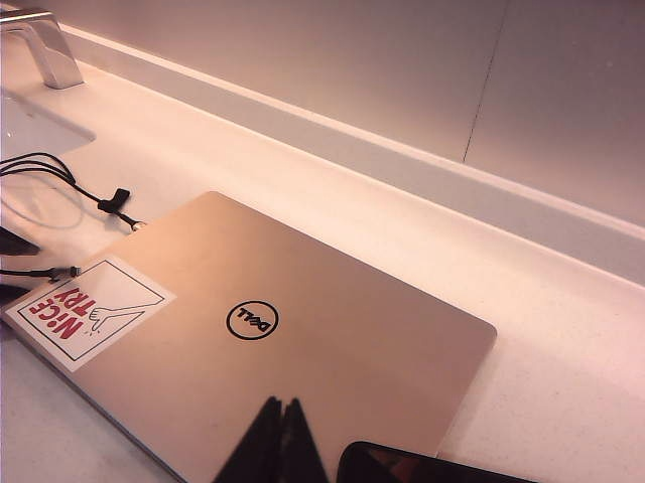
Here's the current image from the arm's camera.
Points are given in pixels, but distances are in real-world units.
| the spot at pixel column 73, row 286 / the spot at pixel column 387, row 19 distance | 39.2 cm |
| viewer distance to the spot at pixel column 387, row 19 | 47.7 cm |
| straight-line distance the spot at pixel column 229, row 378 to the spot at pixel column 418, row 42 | 37.2 cm |
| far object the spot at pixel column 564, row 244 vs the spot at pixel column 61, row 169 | The spot at pixel column 61, row 169 |
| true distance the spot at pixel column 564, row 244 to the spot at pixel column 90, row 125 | 62.1 cm |
